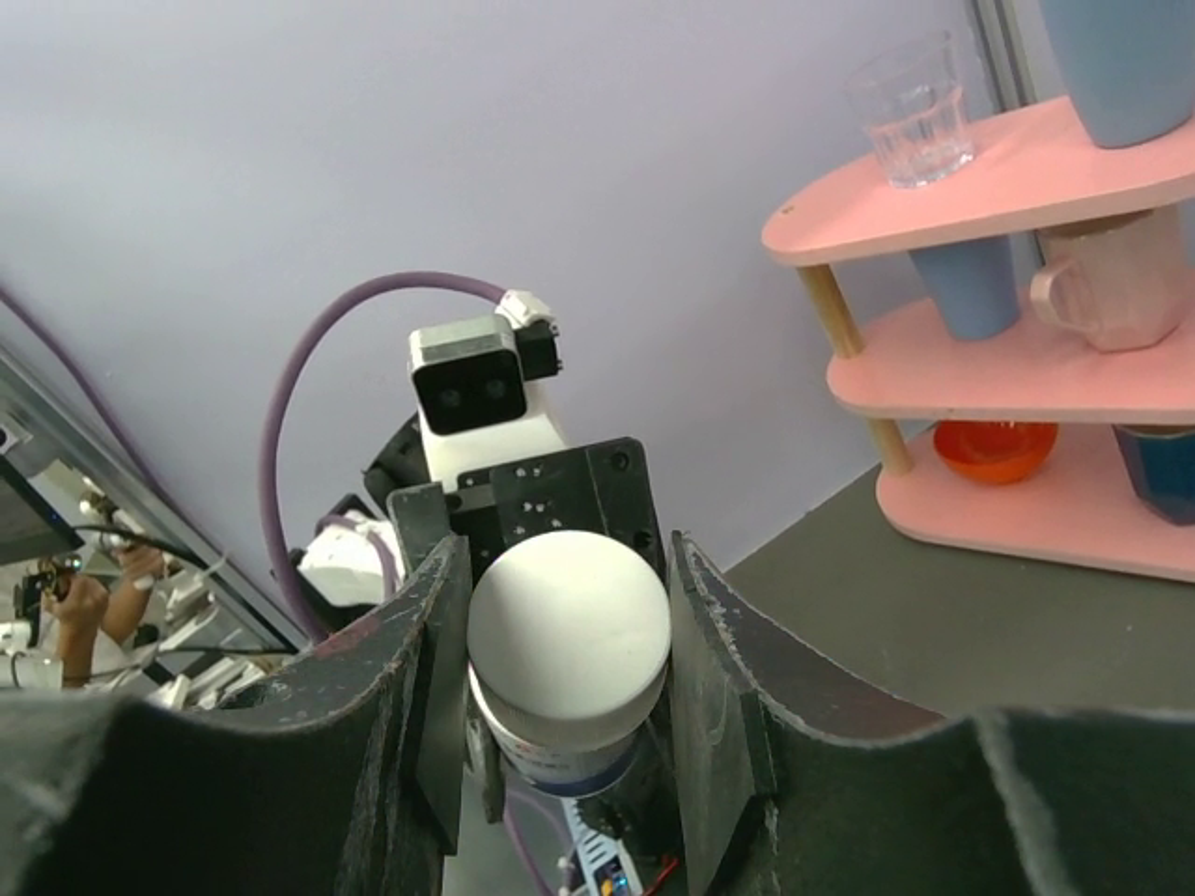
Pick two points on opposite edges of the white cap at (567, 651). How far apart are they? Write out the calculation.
Real size ≈ 3.9 cm
Edge pixels: (561, 738), (577, 530)
Size in the image = √((577 - 561)² + (738 - 530)²) = 209 px
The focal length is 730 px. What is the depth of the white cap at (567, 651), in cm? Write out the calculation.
Distance from the camera = focal length × real size / size in the image = 730 × 3.9 / 209 = 13.6 cm
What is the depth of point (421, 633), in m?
0.10
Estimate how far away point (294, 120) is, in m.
0.64
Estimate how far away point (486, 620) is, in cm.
12.9
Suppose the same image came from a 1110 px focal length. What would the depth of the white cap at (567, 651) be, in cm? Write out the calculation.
Distance from the camera = focal length × real size / size in the image = 1110 × 3.9 / 209 = 20.7 cm
